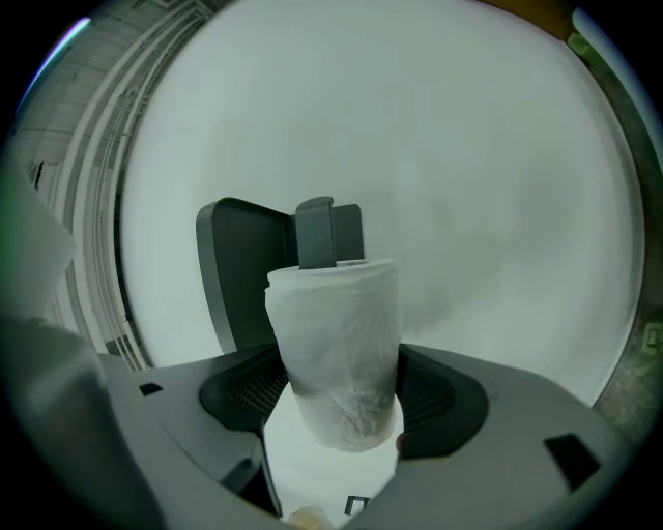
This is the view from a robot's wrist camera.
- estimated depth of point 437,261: 15 centimeters
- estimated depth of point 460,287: 14 centimeters
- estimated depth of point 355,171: 15 centimeters
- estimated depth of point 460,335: 15 centimeters
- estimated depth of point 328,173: 16 centimeters
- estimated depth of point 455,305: 15 centimeters
